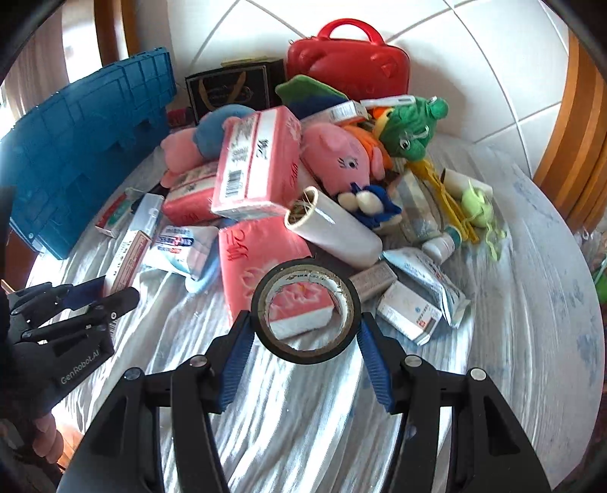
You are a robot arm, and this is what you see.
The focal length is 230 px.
* **farther-by the surface at <344, 195> vs the tape roll located at <305, 310>:** 4.0 cm.
* **closer to camera (the surface at <297, 69> vs the surface at <356, 171>):** The surface at <356, 171>.
* **measured distance the surface at <356, 171> to the surface at <433, 263>:** 13.9 cm.
* **nearer of the surface at <235, 438> and the surface at <433, 263>:** The surface at <235, 438>.
* **the surface at <291, 298> camera distance:** 18.6 cm.
